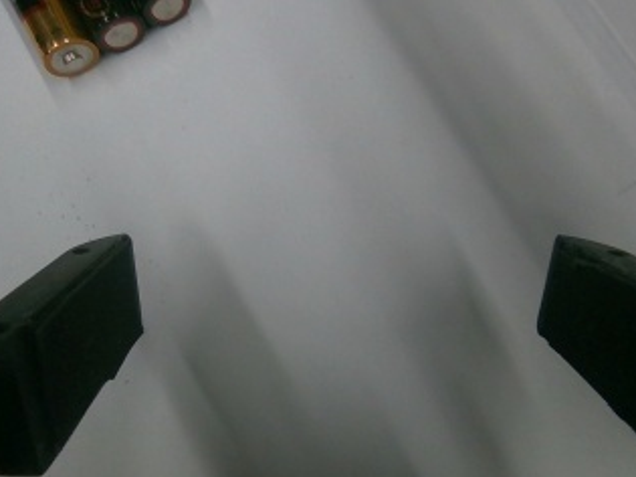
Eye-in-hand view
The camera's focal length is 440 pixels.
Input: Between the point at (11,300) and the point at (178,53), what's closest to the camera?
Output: I'd say the point at (11,300).
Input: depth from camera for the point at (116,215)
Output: Its depth is about 116 millimeters.
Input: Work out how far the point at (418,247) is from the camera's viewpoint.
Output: The depth is 118 millimeters.
